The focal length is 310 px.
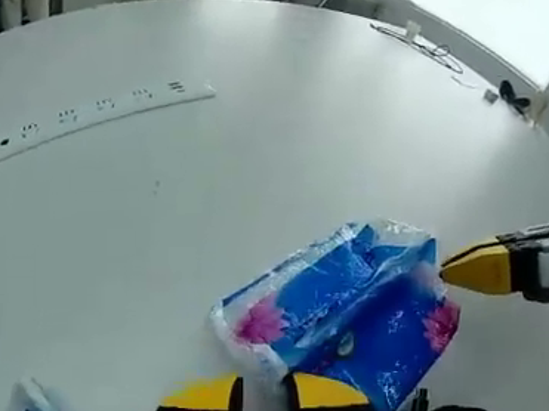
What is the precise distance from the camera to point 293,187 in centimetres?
25.2

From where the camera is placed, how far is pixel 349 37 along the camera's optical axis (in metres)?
0.74

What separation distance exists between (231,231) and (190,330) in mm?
74

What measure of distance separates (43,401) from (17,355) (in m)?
0.04

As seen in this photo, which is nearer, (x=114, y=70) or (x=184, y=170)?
(x=184, y=170)

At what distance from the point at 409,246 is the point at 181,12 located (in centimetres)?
67.9

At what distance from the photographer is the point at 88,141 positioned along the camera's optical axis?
0.775ft

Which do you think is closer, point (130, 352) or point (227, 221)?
point (130, 352)

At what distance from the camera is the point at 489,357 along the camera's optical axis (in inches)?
7.10

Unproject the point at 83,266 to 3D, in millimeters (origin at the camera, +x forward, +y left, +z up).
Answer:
(161, 115, -34)

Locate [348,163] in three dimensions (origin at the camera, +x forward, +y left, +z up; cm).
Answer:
(29.6, -7.2, 4.2)

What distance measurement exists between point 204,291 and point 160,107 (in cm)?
20.7

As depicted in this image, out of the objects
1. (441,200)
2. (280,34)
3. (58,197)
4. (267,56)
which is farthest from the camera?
(280,34)

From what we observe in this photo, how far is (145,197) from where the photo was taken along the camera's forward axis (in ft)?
0.68

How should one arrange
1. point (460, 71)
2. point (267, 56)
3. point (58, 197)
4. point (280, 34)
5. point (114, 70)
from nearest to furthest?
point (58, 197) < point (114, 70) < point (267, 56) < point (280, 34) < point (460, 71)

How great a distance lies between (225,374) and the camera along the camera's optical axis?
0.465ft

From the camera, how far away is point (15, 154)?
207mm

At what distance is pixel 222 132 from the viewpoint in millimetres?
281

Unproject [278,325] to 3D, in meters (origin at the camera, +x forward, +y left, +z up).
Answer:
(0.143, -0.002, -0.058)

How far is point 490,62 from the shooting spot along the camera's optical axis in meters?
1.57

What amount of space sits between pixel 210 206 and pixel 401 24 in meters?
2.44

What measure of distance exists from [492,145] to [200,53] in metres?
0.55

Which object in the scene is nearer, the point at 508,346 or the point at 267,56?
the point at 508,346
